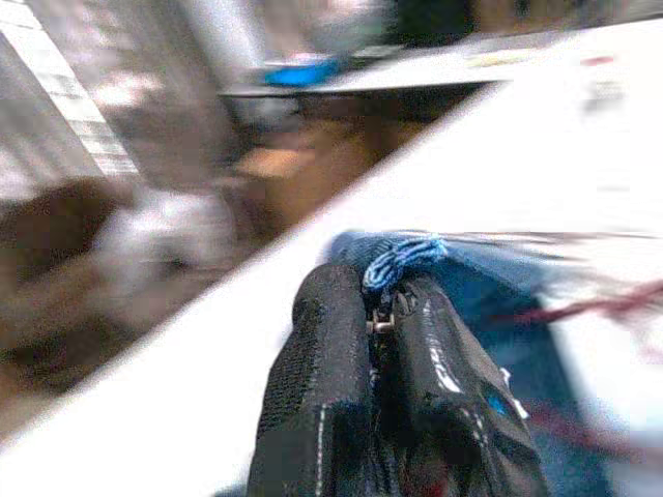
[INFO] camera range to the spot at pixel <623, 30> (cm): 92.1
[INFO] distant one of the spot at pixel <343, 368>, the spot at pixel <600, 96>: spot at pixel <600, 96>
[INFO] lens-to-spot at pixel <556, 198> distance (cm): 51.8
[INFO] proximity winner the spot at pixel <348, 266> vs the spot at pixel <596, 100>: spot at pixel <348, 266>
